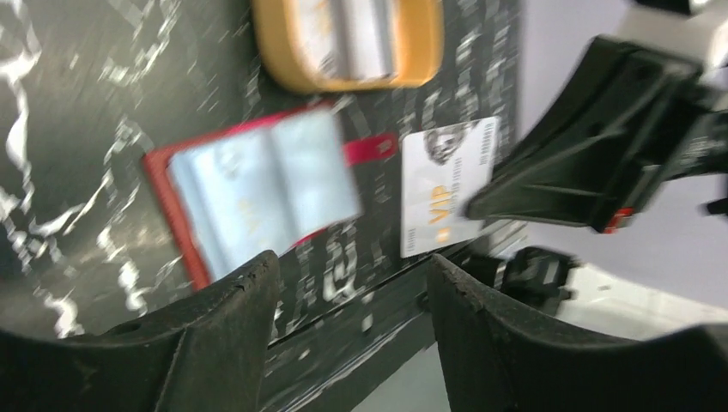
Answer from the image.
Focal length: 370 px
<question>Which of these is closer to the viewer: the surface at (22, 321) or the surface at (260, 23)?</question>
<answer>The surface at (22, 321).</answer>
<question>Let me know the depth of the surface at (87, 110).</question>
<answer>19.1 cm.</answer>
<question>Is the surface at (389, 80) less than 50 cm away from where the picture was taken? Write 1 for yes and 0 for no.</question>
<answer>1</answer>
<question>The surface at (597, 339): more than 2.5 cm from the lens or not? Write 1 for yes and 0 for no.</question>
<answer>1</answer>
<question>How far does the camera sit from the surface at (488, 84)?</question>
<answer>58.1 cm.</answer>
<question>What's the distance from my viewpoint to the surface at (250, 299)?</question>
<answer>9.9 cm.</answer>
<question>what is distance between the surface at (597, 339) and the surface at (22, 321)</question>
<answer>24.1 cm.</answer>
